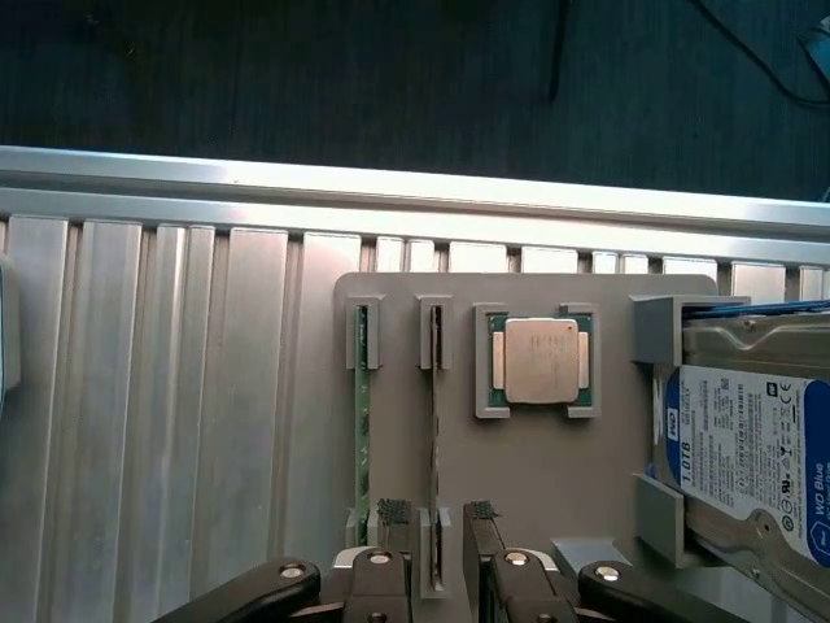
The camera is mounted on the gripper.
[request] Starting from the middle of the photo, should the arm slide right or left to avoid the square silver processor?
[reply] left
[request] Does the hard drive appear somewhere other than left of the photo's centre?
[reply] yes
[request] If every pixel's x is replaced by image width minus x, does the hard drive then sit to the right or left of the square silver processor?
[reply] left
